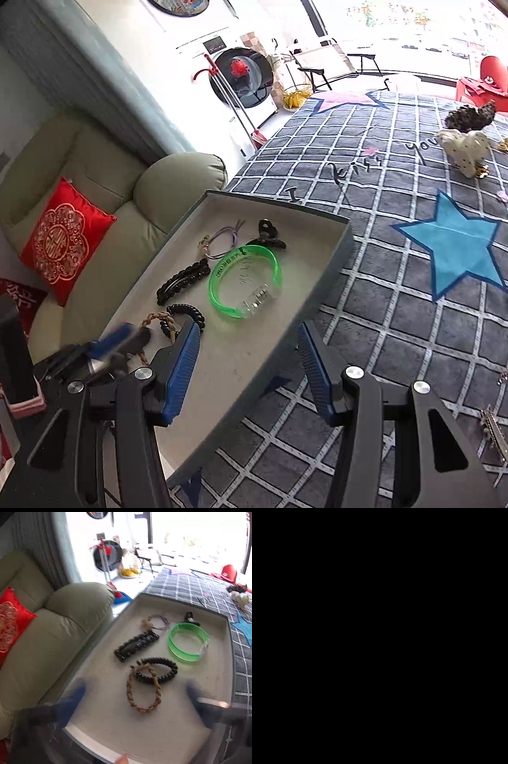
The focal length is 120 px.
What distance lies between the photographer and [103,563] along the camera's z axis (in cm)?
101.1

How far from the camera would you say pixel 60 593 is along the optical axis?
57.7cm

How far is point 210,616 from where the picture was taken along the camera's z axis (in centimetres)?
20.2

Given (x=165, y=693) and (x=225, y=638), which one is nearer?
(x=165, y=693)

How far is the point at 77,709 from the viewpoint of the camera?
13.9 cm

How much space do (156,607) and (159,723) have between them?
223mm

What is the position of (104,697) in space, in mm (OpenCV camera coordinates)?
(-31, 81, 149)

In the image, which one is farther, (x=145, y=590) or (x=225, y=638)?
(x=145, y=590)

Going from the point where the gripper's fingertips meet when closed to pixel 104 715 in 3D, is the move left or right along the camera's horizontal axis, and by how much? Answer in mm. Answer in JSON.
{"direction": "left", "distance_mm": 40}

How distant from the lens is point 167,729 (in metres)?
0.109

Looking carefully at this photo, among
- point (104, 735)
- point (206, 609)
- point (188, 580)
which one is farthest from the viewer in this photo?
point (188, 580)

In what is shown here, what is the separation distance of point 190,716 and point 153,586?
14.18 inches

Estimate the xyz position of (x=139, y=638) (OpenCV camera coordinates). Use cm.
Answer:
(2.2, 0.1, 20.2)

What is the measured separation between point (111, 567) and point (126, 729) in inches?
74.91

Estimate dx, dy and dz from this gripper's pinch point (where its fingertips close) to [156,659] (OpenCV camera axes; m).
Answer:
(0.034, -0.011, 0.038)

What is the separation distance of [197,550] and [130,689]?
2280 millimetres

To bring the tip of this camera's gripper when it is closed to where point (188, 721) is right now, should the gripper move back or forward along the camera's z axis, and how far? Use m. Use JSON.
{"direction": "back", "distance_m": 0.018}

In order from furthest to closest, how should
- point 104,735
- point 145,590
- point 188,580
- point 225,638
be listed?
point 188,580, point 145,590, point 225,638, point 104,735

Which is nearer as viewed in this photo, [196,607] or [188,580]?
[196,607]

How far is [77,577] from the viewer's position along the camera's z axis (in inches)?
29.15

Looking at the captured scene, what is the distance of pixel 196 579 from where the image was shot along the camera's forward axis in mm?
399

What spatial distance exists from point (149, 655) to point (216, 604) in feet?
0.901

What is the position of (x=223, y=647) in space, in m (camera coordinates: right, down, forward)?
(0.183, 0.015, 0.171)

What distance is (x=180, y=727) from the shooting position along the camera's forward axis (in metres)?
0.107

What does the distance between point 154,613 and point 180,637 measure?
0.267ft

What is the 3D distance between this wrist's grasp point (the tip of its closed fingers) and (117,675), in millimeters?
49

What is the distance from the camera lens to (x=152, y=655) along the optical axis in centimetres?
18.4
